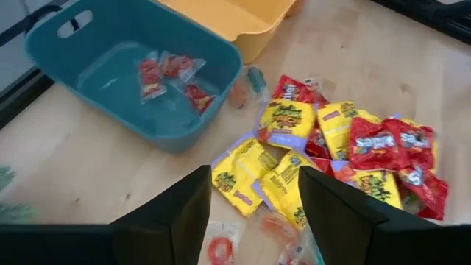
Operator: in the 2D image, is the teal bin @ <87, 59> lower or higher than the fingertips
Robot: Higher
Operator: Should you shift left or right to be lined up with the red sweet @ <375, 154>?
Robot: Right
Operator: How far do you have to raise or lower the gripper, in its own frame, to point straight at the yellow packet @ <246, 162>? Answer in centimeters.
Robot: 7.4 cm down
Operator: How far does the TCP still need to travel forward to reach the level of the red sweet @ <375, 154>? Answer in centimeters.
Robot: 16.8 cm
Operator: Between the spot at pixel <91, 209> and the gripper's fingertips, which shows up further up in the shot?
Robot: The gripper's fingertips
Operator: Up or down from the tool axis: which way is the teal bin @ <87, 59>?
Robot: Up
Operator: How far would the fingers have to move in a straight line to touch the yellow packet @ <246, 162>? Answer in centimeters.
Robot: 18.0 cm
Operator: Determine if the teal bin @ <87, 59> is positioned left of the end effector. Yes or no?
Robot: Yes
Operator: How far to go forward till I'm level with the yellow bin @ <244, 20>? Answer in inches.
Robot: 14.3 in
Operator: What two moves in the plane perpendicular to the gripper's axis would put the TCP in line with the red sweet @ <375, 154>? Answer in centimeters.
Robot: 15.8 cm right; 6.5 cm down
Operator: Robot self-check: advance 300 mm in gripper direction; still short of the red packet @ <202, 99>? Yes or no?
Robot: No
